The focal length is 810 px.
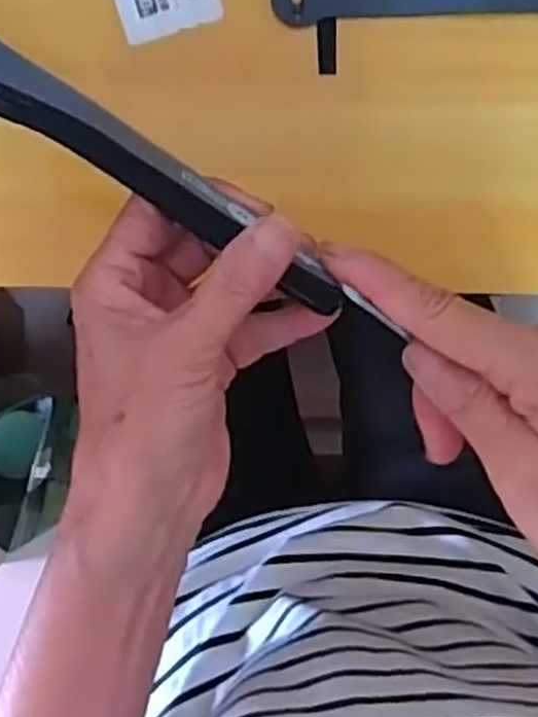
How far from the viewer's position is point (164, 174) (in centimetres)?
25.9

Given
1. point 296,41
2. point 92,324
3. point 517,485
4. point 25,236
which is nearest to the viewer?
point 517,485

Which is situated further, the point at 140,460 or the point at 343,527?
the point at 343,527

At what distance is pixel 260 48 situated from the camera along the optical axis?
1.266 feet

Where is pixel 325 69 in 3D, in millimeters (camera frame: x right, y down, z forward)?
(28, -141, 386)

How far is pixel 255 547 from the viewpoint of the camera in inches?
17.04

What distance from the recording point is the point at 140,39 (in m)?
0.383

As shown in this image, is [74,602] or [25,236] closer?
[74,602]

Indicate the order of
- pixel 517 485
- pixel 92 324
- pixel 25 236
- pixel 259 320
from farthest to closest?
pixel 25 236, pixel 259 320, pixel 92 324, pixel 517 485

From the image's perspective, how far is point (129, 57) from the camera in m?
0.380

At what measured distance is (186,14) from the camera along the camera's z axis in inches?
15.19

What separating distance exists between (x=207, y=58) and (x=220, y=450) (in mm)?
204

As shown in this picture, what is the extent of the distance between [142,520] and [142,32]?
0.245 meters

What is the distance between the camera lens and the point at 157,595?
11.19 inches

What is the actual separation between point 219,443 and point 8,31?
232 millimetres

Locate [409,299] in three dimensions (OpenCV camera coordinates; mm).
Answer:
(45, -19, 257)

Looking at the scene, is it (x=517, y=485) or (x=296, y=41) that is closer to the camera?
(x=517, y=485)

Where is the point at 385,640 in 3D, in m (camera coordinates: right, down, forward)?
(0.047, 0.112, 0.332)

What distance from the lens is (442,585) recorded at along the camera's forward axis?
0.398 meters

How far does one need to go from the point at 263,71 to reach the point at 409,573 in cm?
25.7

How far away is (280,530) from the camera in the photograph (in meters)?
0.440

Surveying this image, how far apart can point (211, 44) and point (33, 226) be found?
135 mm

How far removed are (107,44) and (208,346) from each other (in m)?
0.204
